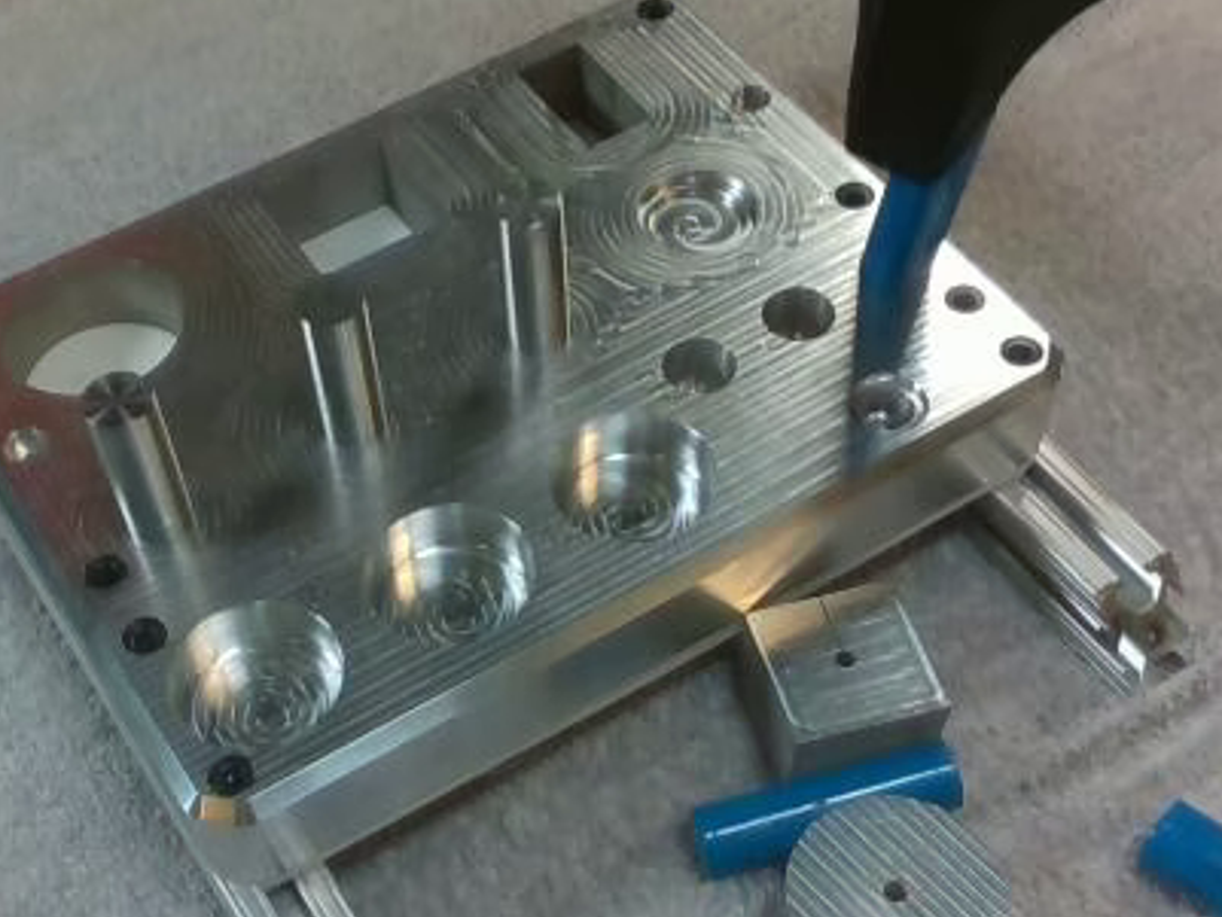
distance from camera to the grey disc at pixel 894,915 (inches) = 16.4
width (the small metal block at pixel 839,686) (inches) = 1.8
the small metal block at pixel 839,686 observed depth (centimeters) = 45.0
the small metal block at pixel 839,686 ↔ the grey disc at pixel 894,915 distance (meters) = 0.062
